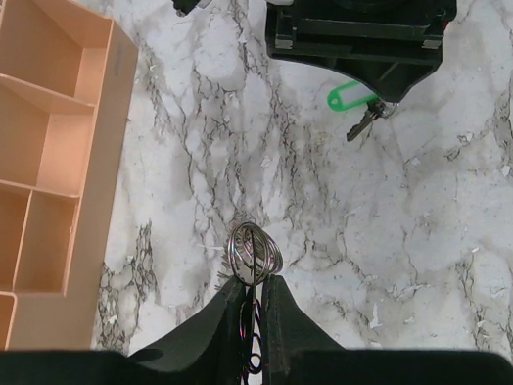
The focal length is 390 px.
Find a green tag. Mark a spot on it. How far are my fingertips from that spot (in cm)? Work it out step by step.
Where the fingertips would meet: pixel (256, 284), depth ≈ 14.9 cm
Green tag: pixel (352, 94), depth ≈ 32.4 cm
Ahead = object depth - fingertip depth = 32.4 - 14.9 = 17.5 cm
Right of the fingertips ≈ 7.3 cm
Down from the fingertips ≈ -13.9 cm
Distance = sqrt(ahead^2 + right^2 + down^2) = sqrt(17.5^2 + 7.3^2 + (-13.9)^2) = 23.5 cm
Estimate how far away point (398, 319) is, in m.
0.293
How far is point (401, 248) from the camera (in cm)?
30.0
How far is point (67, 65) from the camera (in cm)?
36.3
